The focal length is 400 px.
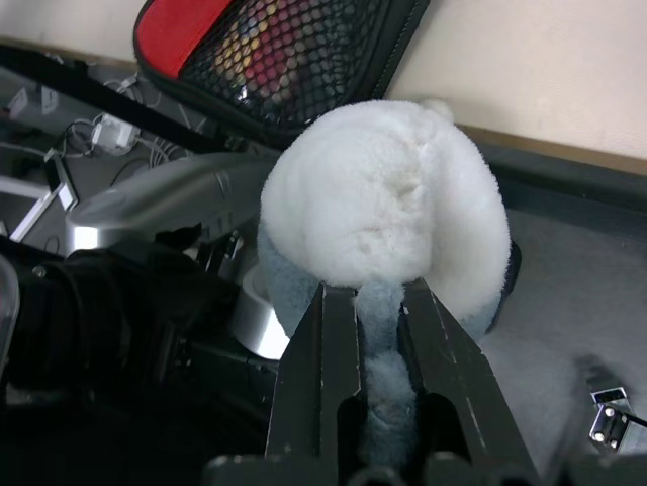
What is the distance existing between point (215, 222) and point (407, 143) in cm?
37.1

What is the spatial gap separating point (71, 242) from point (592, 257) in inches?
33.92

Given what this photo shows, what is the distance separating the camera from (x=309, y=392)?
0.062 meters

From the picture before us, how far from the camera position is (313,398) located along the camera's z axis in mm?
61

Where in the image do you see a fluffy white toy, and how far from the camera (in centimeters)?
(385, 203), 8.6 centimeters

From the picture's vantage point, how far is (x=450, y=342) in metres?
0.069

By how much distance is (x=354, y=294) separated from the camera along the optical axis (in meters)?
0.081

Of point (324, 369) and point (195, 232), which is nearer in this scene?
point (324, 369)

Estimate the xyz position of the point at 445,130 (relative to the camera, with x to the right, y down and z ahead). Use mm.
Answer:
(33, -29, 103)

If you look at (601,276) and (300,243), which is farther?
(601,276)

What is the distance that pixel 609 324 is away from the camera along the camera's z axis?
74.1 centimetres

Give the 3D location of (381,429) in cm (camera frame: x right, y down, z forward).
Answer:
(1.0, 3.1, 6.5)

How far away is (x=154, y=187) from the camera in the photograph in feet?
1.320

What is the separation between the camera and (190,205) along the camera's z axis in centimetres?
41.8

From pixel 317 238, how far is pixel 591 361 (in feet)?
2.839

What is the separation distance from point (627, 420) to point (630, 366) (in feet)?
0.326

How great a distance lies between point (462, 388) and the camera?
62mm

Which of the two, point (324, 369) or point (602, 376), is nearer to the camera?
point (324, 369)
